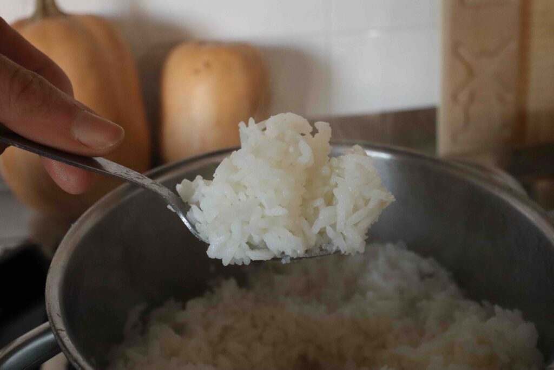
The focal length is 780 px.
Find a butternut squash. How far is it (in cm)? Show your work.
Location: (209, 97)
Edges: (162, 156), (250, 46)
Span in pixels = sqrt((250 - 162)**2 + (156 - 46)**2) = 141 px
Real span ~ 13.0 cm
Depth = focal length * real span / span in pixels = 780 * 13.0 / 141 = 71.9 cm
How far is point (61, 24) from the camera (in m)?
0.666
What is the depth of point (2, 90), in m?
0.423
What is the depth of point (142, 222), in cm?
56.1
